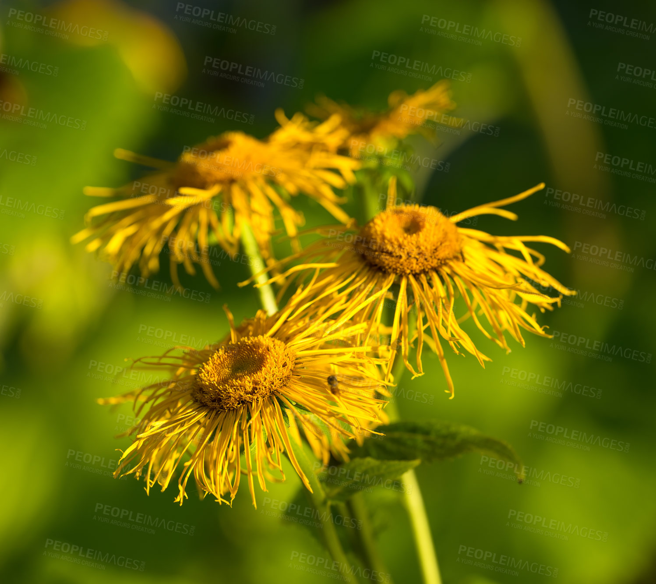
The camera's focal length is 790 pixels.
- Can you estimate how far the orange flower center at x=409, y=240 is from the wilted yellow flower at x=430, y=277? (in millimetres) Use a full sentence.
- The vector from the wilted yellow flower at x=430, y=277 to the orange flower center at x=409, y=240 has a length of 11 mm.
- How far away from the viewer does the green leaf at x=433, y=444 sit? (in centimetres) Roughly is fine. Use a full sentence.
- The z-distance from the camera to the green leaf at x=433, y=444 is 19 cm.
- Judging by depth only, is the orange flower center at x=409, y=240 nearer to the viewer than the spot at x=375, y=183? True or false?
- True
